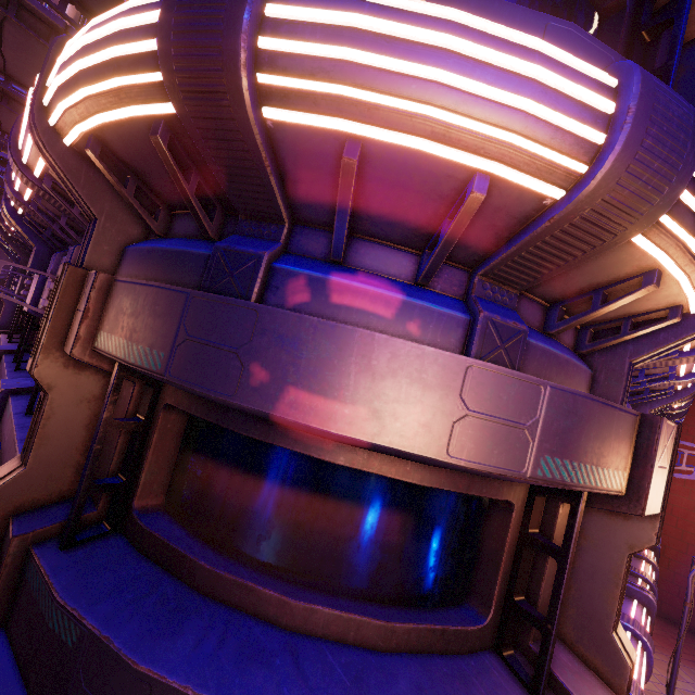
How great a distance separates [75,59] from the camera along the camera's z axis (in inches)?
93.9

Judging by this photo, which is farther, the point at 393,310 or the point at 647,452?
the point at 647,452

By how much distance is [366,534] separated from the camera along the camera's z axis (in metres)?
2.77

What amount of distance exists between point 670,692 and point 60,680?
9.01 meters

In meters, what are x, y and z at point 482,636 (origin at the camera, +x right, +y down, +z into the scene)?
(1.10, 2.35, 2.82)

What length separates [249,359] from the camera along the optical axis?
222cm

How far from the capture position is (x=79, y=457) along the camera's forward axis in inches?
133

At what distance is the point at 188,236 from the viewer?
10.1 ft

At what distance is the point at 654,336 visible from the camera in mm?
3221

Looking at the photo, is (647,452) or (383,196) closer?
(383,196)

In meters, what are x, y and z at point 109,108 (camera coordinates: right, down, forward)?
(-1.63, -1.64, 2.37)

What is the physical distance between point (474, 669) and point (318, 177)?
148 inches

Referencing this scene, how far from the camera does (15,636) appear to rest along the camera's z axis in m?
2.68

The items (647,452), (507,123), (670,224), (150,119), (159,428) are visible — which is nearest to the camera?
(507,123)

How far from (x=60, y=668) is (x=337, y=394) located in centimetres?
266

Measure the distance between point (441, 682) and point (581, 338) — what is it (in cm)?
314

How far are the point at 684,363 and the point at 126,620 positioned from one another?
637 centimetres

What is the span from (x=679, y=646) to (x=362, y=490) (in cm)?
755

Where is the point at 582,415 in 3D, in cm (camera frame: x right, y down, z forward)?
(160, 46, 236)

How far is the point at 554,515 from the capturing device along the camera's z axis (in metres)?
3.02

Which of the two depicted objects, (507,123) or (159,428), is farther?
(159,428)

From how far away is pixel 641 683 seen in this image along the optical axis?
14.4 feet

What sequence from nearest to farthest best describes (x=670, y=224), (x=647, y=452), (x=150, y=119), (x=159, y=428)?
(x=670, y=224) → (x=150, y=119) → (x=647, y=452) → (x=159, y=428)
